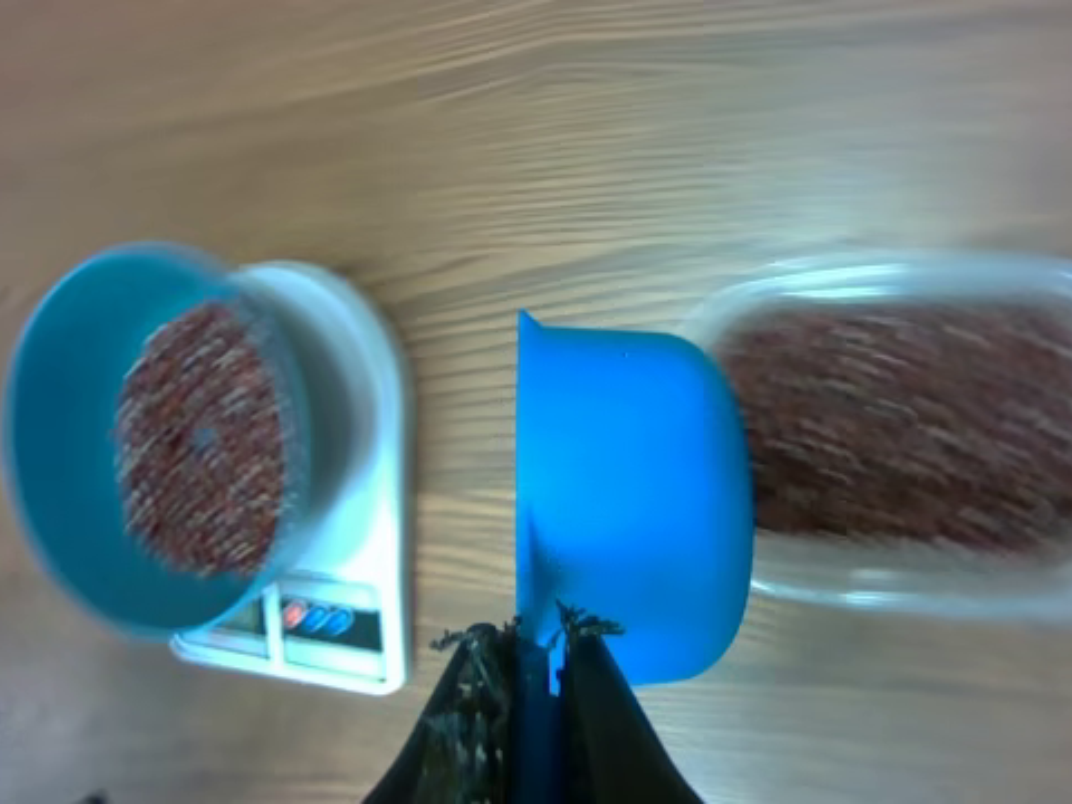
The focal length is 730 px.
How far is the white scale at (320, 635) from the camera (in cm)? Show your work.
True size ≈ 21.7 cm
Edges: (286, 678), (351, 285)
Size in pixels = √((351 − 286)² + (678 − 285)²) = 398 px
Distance from the camera = focal length × true size / size in pixels = 730 × 21.7 / 398 = 39.8 cm
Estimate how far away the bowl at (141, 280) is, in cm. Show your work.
True size ≈ 16.9 cm
Edges: (155, 244), (155, 637)
Size in pixels = 637 − 244 = 393 px
Distance from the camera = focal length × true size / size in pixels = 730 × 16.9 / 393 = 31.4 cm
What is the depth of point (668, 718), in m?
0.34
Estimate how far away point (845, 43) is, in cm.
30.9
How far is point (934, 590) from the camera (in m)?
0.30
